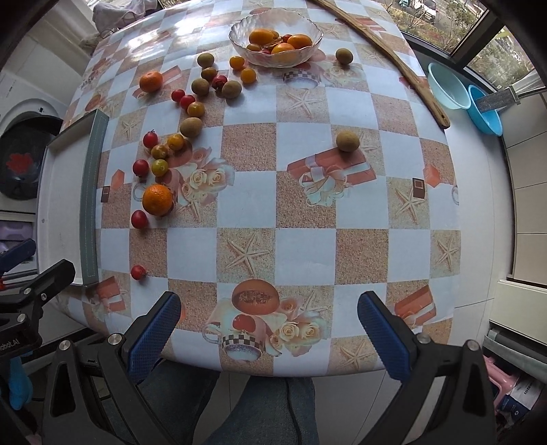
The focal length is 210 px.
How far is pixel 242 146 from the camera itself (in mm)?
232

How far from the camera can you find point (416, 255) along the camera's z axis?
0.211 meters

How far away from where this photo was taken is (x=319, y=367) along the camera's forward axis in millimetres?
213

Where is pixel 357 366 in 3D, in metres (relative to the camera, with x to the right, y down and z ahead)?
(0.112, 0.166, 0.209)

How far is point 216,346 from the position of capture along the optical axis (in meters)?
0.224

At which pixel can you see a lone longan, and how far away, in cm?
(347,140), 20.2 cm

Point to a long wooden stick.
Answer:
[399, 62]

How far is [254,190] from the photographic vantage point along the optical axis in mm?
230

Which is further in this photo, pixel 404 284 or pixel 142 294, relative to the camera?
pixel 142 294

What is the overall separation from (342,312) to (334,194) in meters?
0.133

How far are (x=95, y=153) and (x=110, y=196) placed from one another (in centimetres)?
8.6

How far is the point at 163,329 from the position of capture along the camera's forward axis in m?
0.086

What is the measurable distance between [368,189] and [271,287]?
0.517 ft

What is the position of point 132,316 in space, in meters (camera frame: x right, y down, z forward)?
(-0.192, 0.116, 0.235)

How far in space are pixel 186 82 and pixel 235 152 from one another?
0.159m

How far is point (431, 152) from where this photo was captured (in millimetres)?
210

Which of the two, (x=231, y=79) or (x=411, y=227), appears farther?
(x=231, y=79)

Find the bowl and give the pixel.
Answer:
(316, 42)

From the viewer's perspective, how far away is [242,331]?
8.79 inches
